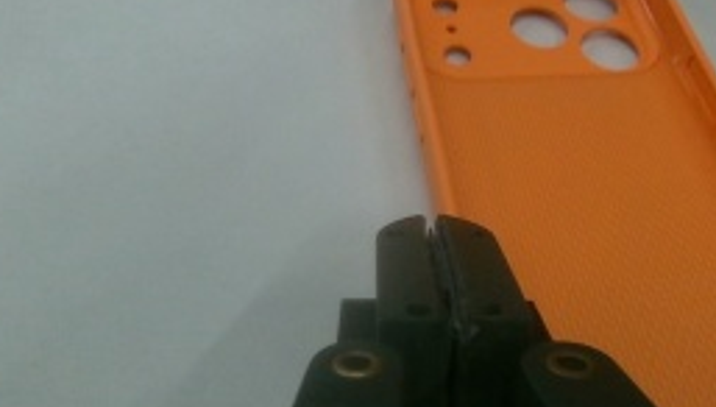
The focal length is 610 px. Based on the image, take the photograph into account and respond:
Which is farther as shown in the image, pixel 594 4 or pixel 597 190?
pixel 594 4

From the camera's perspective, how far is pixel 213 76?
15.6 centimetres

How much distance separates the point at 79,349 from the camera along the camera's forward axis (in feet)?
0.365

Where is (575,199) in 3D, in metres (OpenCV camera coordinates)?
(0.046, -0.001, 0.127)

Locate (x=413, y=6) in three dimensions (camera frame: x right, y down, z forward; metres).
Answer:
(0.015, -0.054, 0.169)

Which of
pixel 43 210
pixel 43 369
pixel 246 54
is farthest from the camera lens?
pixel 246 54

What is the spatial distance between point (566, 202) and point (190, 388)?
8.4 cm

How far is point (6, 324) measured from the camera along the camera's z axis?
11.4 cm

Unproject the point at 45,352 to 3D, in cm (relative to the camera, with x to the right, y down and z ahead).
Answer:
(-5.8, 2.8, 11.1)

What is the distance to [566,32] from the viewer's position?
0.543 ft

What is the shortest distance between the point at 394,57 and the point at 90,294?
9.5 cm

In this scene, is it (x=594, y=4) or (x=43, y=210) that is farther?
(x=594, y=4)

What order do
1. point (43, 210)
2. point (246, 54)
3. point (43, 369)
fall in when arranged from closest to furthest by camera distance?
point (43, 369)
point (43, 210)
point (246, 54)

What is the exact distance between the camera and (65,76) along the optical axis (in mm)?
154

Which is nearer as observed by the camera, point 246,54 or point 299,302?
point 299,302

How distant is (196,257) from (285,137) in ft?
0.122

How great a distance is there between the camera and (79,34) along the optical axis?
0.164m

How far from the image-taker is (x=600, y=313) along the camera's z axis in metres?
0.108

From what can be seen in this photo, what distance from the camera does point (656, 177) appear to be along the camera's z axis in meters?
0.131

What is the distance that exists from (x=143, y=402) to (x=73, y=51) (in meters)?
0.099

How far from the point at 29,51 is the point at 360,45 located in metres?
0.087

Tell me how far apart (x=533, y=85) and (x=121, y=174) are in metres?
0.101

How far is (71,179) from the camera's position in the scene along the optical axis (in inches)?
5.31
